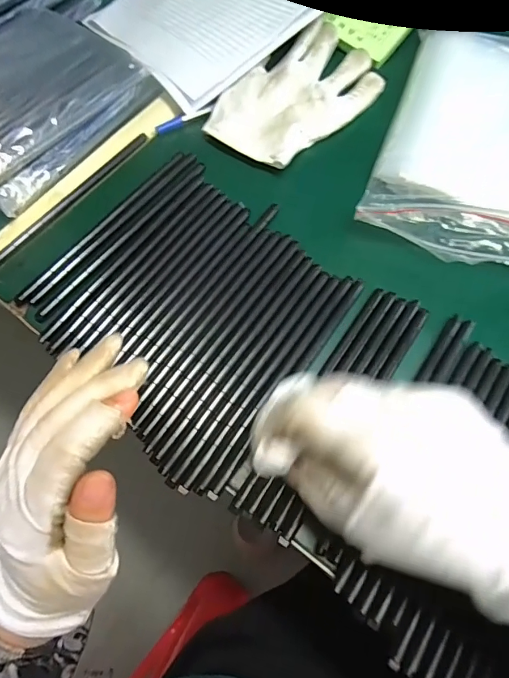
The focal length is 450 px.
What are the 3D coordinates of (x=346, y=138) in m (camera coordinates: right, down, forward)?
(0.077, -0.169, 0.377)

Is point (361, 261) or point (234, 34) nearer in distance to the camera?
point (361, 261)

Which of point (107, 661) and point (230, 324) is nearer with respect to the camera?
point (230, 324)

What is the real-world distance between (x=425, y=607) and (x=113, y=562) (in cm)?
15.8

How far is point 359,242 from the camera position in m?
0.333

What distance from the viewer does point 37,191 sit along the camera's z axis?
1.179 feet

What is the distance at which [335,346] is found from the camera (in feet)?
0.966

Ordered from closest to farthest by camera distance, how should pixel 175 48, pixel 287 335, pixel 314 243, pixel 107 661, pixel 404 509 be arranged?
pixel 404 509, pixel 287 335, pixel 314 243, pixel 175 48, pixel 107 661

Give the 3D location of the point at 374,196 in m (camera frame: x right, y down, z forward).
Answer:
(0.092, -0.110, 0.343)

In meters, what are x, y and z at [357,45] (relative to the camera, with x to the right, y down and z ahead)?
(0.095, -0.270, 0.411)

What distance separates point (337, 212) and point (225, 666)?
39.6 centimetres

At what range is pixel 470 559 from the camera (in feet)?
0.533

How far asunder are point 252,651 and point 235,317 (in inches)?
11.94

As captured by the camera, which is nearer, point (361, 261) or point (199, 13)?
point (361, 261)

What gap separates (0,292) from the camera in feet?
1.069

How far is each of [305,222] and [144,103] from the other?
0.188m

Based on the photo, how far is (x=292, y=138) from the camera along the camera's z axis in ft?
1.186

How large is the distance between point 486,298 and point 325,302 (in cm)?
11.7

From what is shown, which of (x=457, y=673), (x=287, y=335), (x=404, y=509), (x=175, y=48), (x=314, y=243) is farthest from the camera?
(x=175, y=48)

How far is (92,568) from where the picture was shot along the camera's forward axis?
0.197 m

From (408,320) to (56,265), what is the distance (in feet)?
0.831

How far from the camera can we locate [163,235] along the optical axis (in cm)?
33.8

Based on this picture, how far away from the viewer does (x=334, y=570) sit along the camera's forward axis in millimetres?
242
